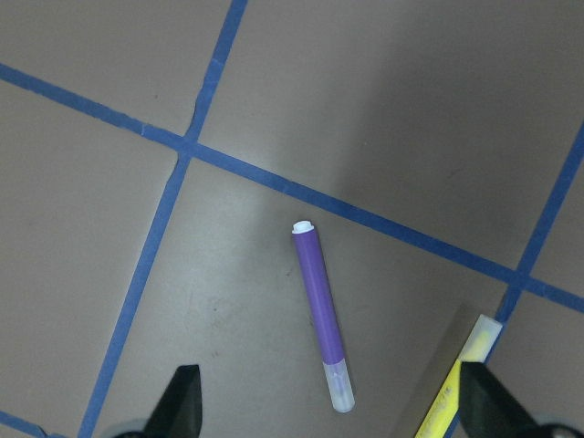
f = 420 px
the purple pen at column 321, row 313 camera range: 0.276 m
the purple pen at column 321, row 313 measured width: 0.016 m
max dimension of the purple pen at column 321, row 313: 0.134 m
